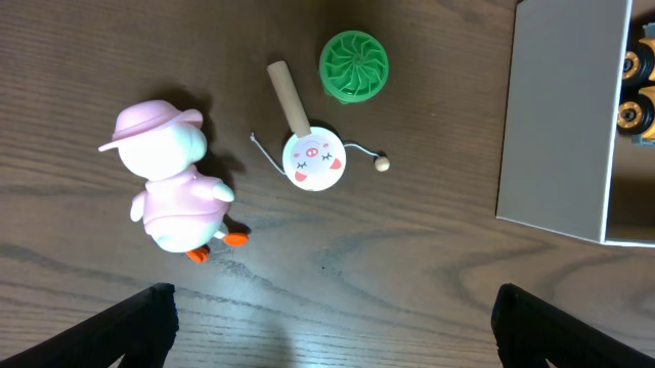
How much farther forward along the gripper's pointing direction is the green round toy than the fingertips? around 18cm
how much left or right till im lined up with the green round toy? right by 2cm
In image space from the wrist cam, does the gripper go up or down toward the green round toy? up
